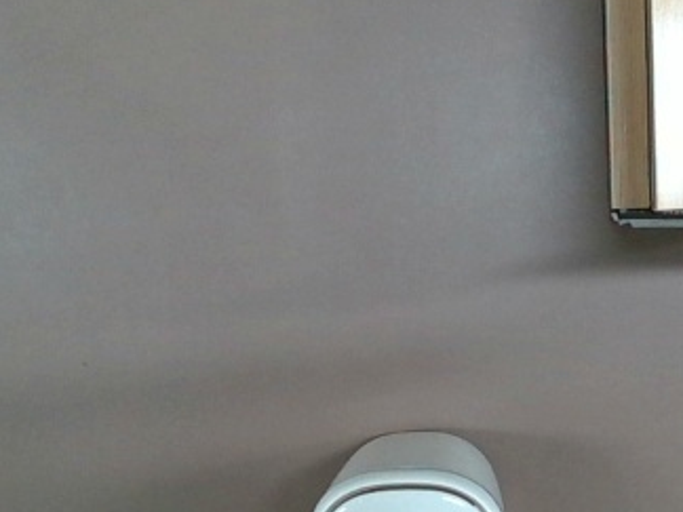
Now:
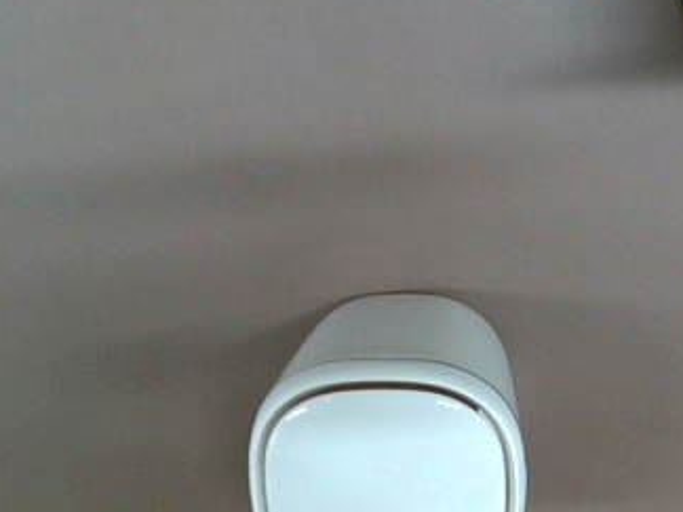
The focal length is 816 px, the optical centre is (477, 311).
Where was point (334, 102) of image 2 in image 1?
[366, 290]
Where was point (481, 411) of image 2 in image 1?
[476, 506]
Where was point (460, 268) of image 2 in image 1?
[459, 411]
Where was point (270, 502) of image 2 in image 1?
out of view
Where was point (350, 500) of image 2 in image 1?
out of view
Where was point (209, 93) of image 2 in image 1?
[276, 286]
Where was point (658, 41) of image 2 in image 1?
[597, 243]
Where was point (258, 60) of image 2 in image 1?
[312, 262]
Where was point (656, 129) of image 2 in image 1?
[600, 305]
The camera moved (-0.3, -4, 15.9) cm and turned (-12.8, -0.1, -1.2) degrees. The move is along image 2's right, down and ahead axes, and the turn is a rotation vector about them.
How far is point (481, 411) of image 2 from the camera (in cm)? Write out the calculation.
In image 1: (476, 506)
Lens distortion: small
Without the rotation = (476, 506) rotated by (12.8, 0.1, 1.2) degrees = (475, 320)
Shift in y = 320 − 411 = -91 px
Pixels from centre = 320 − 311 = 9 px
Depth = (focal length × move down − pixels from centre × move ahead) ÷ shift = (816 × (-4) − 9 × 15.9) ÷ (-91) = (-3264 − 143.1) ÷ (-91) = -3407.1 ÷ (-91) = 37.4 cm
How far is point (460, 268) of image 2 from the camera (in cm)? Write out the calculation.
In image 1: (459, 411)
Lens distortion: small
Without the rotation = (459, 411) rotated by (12.8, 0.1, 1.2) degrees = (460, 228)
Shift in y = 228 − 268 = -40 px
Pixels from centre = 228 − 311 = -83 px
Depth = (focal length × move down − pixels from centre × move ahead) ÷ shift = (816 × (-4) − (-83) × 15.9) ÷ (-40) = (-3264 − (-1319.7)) ÷ (-40) = -1944.3 ÷ (-40) = 48.6 cm
